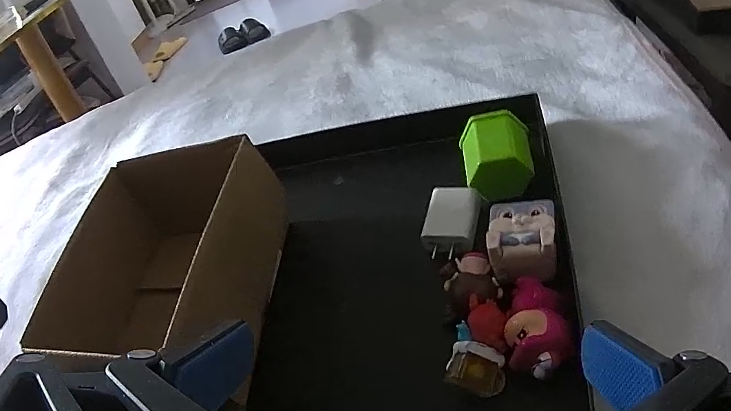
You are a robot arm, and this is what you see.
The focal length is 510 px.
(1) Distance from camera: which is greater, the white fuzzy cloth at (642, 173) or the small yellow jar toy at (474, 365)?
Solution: white fuzzy cloth
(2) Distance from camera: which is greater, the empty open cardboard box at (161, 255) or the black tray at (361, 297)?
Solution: empty open cardboard box
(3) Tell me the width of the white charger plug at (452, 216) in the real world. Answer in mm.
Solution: 35
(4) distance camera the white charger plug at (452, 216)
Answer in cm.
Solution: 34
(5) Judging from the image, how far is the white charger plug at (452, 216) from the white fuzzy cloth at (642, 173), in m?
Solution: 0.14
